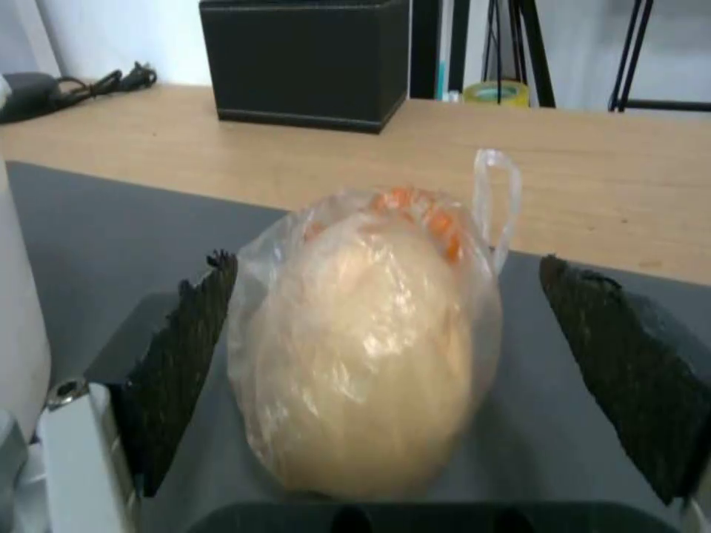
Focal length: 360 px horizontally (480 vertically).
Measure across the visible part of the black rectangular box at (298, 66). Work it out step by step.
Actual size ≈ 22.4 cm
Edge pixels: (209, 66), (407, 66)
Size in pixels = 407 - 209 = 198 px
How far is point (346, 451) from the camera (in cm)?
10.4
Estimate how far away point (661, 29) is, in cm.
200.1
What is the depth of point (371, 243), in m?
0.118
